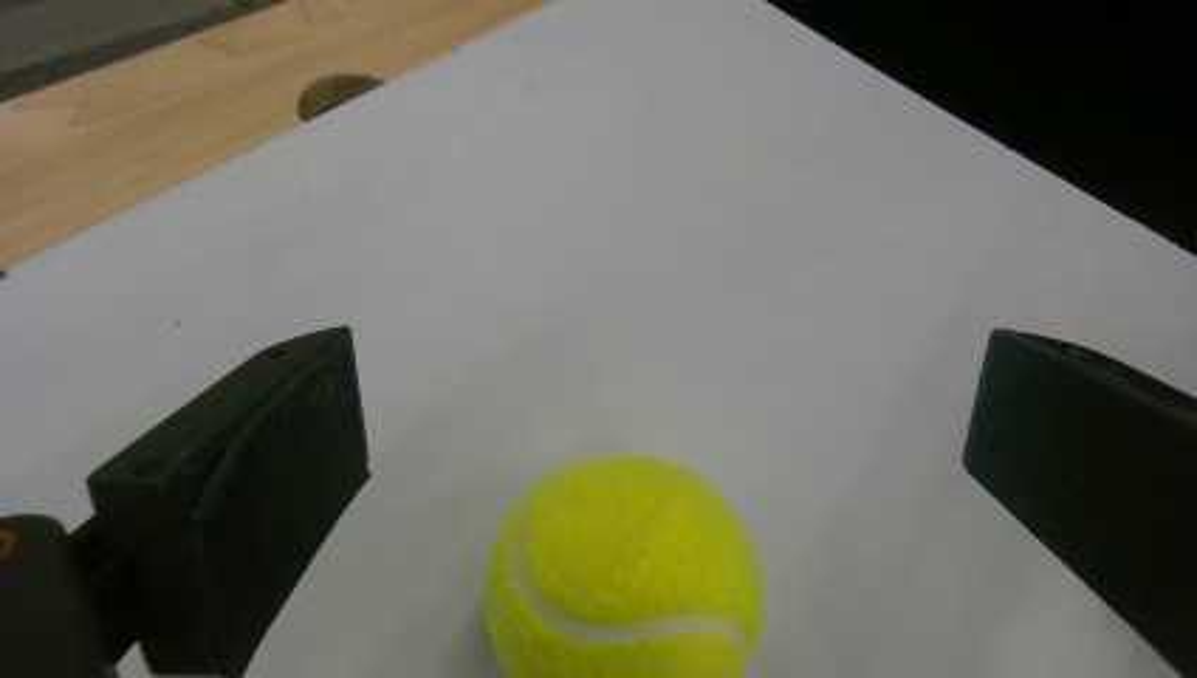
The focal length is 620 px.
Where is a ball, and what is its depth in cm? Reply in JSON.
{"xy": [625, 572], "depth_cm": 12.3}
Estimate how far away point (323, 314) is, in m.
0.212
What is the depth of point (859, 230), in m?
0.290
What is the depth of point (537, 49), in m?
0.313
